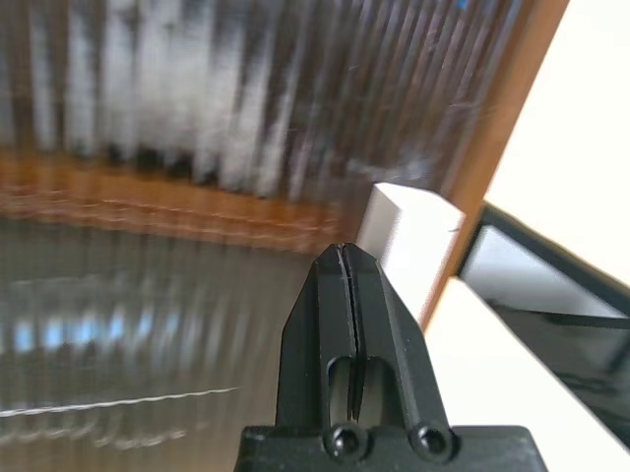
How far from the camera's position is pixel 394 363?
67mm

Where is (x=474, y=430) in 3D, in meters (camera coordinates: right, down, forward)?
(0.026, 0.031, 0.061)

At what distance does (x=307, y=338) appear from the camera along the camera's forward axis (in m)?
0.073

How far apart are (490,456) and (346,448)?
0.023 meters

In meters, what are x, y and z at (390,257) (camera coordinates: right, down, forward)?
(0.023, 0.006, 0.113)

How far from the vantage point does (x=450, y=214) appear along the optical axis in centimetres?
11.3

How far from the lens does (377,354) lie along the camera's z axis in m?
0.069

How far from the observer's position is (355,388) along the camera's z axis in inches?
2.87

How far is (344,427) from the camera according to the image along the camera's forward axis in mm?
60

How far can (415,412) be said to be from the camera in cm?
6.2

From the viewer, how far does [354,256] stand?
9.4 cm

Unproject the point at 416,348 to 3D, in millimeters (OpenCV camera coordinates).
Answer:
(20, 21, 72)

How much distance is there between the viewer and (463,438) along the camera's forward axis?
58 mm
